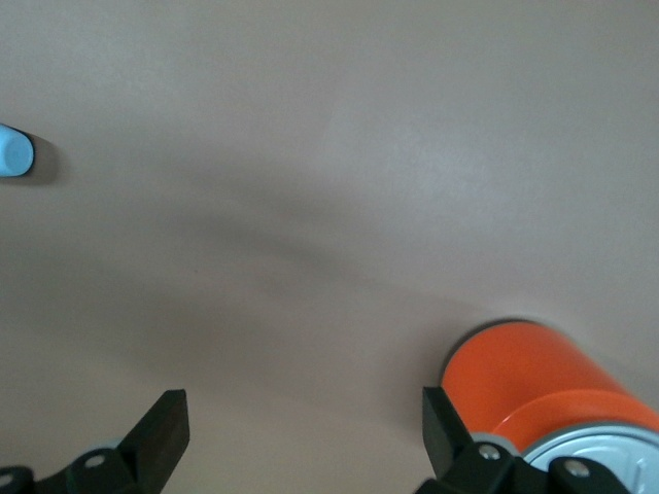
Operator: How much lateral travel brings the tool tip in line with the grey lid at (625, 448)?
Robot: right: 9.2 in
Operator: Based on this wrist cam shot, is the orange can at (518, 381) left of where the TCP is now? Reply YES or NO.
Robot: NO
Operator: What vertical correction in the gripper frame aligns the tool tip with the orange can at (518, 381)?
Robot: down: 3.4 in
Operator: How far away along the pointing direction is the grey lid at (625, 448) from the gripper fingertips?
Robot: 4.7 in
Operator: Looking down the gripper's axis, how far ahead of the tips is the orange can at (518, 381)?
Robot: 7.7 in
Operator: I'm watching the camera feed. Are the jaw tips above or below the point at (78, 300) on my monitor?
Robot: below
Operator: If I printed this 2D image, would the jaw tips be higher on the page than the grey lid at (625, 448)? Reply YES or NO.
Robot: YES
